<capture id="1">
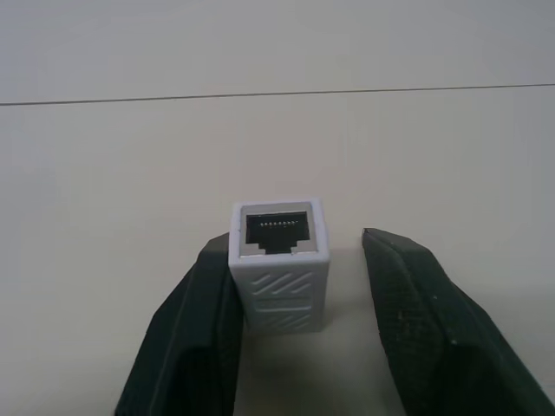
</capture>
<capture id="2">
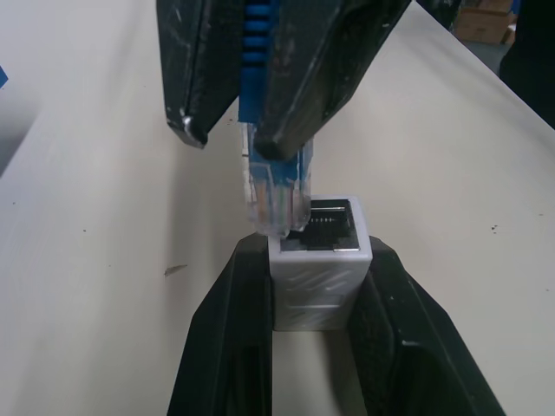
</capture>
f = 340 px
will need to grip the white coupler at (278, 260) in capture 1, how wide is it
It measures about 21 mm.
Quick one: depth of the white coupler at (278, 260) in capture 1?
Roughly 72 mm from the viewpoint.
